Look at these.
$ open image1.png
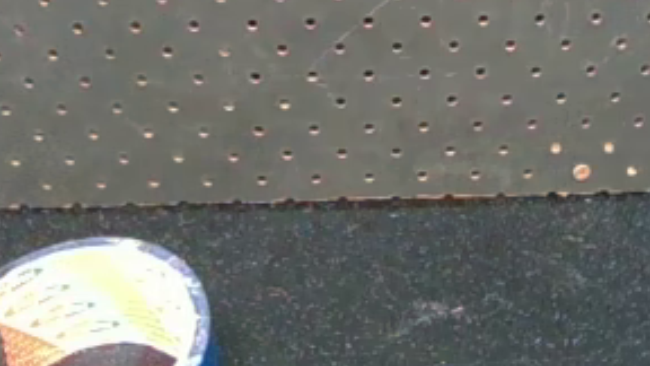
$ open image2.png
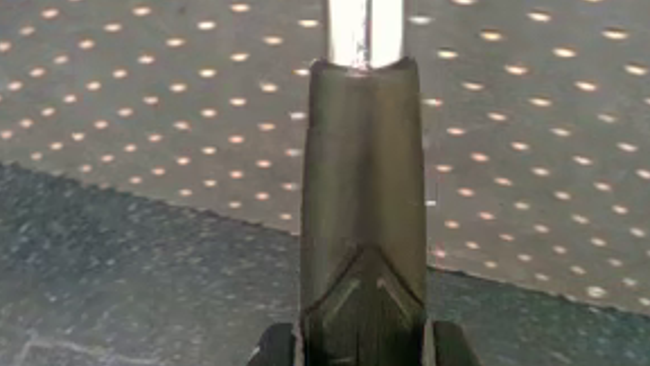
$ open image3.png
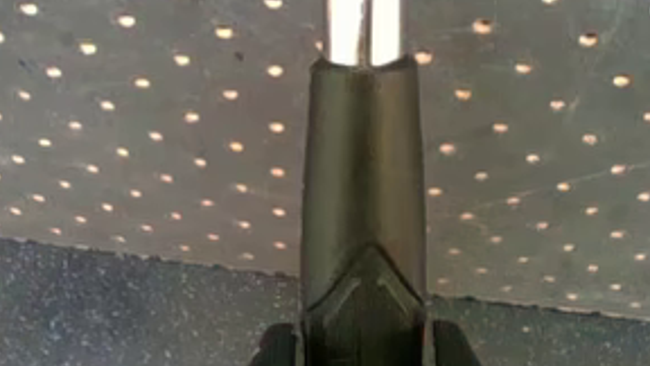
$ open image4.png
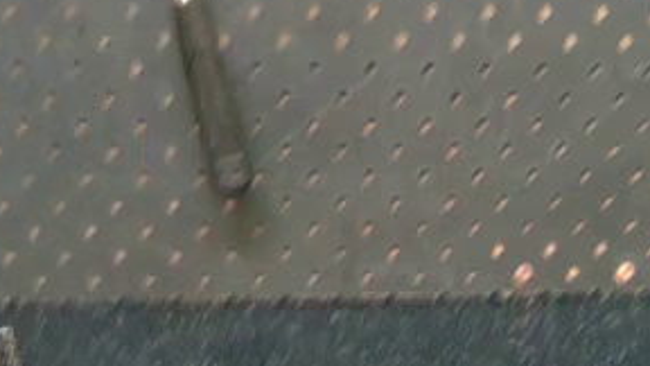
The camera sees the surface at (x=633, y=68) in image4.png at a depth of thirty-three centimetres.
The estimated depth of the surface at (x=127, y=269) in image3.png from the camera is thirty-one centimetres.
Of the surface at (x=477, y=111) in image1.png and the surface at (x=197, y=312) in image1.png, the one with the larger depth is the surface at (x=477, y=111) in image1.png.
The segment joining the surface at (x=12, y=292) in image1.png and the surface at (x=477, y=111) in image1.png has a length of twenty-one centimetres.
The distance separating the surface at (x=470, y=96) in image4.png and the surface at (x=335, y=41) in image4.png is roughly seven centimetres.
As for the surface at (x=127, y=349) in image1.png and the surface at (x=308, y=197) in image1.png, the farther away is the surface at (x=308, y=197) in image1.png.
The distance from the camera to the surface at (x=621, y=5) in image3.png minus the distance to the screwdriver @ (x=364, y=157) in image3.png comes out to eight centimetres.
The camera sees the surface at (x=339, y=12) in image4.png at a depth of thirty-one centimetres.
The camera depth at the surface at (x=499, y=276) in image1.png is thirty-two centimetres.
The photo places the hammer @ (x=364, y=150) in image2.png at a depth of nine centimetres.
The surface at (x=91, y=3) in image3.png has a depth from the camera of nineteen centimetres.
